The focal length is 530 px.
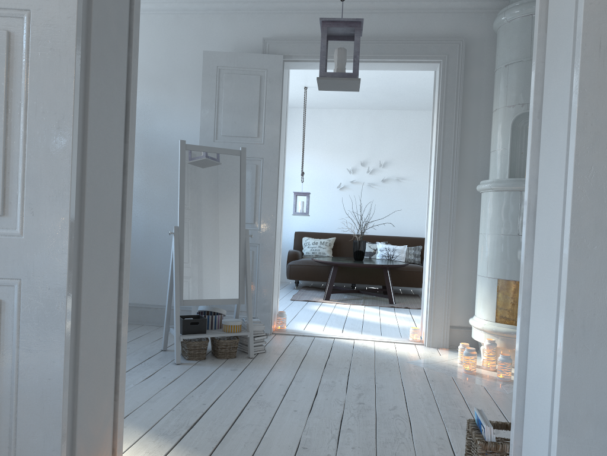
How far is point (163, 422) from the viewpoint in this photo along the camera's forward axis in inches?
96.6

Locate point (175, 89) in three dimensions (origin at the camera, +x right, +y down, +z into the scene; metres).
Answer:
(-1.12, -1.29, 4.59)

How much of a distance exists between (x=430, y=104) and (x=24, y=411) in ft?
23.9

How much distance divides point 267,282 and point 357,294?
3.22m

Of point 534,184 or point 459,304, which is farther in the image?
point 459,304

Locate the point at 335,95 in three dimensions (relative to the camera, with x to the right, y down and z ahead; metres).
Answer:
(0.45, -2.03, 7.51)

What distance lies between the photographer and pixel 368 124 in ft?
27.3

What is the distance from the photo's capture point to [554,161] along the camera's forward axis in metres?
1.40

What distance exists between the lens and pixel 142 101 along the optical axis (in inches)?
182

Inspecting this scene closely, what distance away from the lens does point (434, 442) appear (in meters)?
2.37

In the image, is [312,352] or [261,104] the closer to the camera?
[312,352]

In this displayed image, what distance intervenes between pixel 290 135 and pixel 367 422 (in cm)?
646

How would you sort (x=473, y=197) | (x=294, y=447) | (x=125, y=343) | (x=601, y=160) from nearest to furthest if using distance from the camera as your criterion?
(x=601, y=160)
(x=125, y=343)
(x=294, y=447)
(x=473, y=197)

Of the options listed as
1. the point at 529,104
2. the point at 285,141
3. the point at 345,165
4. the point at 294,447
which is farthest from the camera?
the point at 345,165

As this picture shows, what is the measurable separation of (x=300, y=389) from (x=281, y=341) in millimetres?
1234

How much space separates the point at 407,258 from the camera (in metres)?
7.79

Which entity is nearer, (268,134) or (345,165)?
(268,134)

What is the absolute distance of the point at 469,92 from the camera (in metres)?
4.27

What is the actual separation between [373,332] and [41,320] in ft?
12.1

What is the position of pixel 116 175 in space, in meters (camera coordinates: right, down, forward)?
(-0.59, -0.20, 1.66)

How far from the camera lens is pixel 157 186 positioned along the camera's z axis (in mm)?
4627

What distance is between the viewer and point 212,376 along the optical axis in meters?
3.22

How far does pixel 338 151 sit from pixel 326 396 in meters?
5.91
